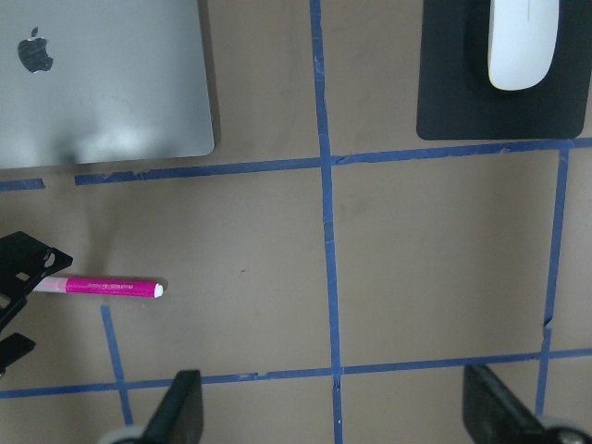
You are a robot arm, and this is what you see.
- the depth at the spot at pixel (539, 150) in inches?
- ~16.8 inches
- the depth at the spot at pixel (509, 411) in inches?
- ~4.5 inches
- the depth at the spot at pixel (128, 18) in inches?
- ~15.0 inches
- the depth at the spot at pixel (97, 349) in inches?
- ~18.9 inches
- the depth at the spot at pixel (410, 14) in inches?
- ~15.4 inches
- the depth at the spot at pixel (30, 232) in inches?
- ~17.4 inches
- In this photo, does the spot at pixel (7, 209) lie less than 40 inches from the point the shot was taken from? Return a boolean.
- true
